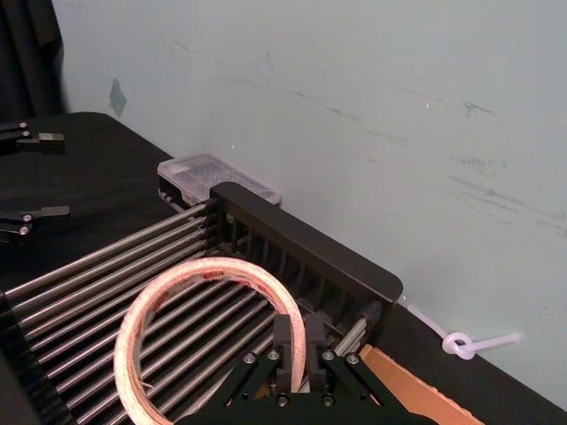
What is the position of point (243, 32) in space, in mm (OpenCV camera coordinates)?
(-50, -219, 409)

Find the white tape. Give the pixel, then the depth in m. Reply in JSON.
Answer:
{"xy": [143, 310], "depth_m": 0.178}

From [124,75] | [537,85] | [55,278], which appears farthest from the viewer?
[124,75]

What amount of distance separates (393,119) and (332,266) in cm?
14.6

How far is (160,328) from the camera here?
12.26 inches

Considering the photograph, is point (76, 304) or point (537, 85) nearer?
point (537, 85)

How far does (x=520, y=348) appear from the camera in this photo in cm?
31.1

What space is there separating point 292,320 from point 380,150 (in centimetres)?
21.9

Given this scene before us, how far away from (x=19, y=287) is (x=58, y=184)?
303mm

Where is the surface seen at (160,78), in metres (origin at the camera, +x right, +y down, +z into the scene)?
(-0.203, -0.227, 0.565)

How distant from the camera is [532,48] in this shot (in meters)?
0.233

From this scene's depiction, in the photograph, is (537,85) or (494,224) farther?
(494,224)

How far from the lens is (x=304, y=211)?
1.450 ft

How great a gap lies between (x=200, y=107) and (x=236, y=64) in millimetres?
108

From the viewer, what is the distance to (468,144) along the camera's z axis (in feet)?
0.925

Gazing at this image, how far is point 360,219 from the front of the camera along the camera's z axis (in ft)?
1.265

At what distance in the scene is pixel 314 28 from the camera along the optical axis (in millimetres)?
343

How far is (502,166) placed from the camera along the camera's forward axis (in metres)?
0.270
